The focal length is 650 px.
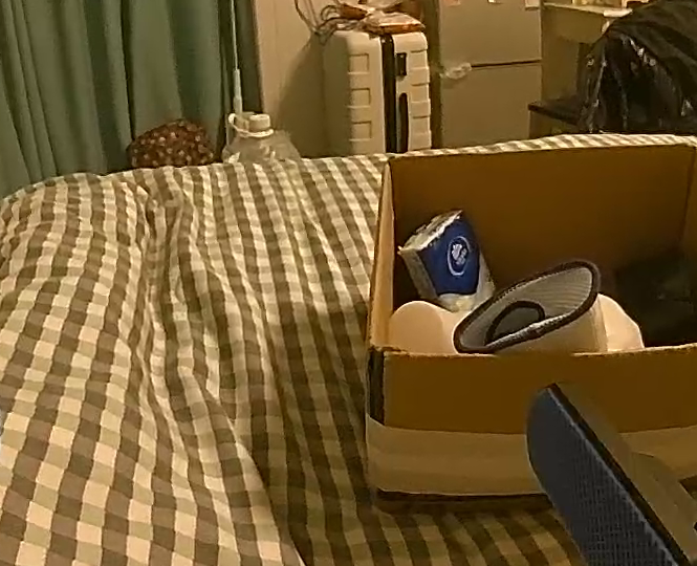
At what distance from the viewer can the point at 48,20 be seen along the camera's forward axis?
6.442 ft

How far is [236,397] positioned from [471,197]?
19.3cm

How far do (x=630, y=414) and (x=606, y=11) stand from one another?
2.189m

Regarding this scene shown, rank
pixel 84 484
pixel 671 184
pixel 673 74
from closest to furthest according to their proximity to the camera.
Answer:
pixel 84 484
pixel 671 184
pixel 673 74

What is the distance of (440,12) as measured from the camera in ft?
6.293

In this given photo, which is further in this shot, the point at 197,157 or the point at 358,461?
the point at 197,157

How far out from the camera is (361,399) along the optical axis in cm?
38.0

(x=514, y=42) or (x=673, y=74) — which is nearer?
(x=673, y=74)

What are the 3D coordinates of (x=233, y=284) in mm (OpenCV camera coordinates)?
(-77, 2, 427)

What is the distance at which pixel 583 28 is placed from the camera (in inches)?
81.57

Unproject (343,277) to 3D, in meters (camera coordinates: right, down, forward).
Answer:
(-0.004, -0.004, 0.469)

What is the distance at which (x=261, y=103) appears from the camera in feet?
7.528

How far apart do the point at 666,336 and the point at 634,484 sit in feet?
1.060

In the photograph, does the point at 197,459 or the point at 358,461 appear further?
the point at 358,461

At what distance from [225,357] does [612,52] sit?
142.1 cm

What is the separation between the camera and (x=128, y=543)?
0.214m

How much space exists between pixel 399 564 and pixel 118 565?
0.136 metres

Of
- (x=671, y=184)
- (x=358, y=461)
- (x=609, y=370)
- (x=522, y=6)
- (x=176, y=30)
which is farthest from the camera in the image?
(x=176, y=30)

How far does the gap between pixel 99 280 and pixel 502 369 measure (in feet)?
0.734

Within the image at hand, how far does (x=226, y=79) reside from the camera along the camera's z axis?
229.1cm

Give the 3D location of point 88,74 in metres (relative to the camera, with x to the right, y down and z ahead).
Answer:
(-0.937, -0.746, 2.117)

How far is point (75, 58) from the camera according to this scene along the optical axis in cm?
205.4

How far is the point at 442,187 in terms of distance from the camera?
40.9 centimetres
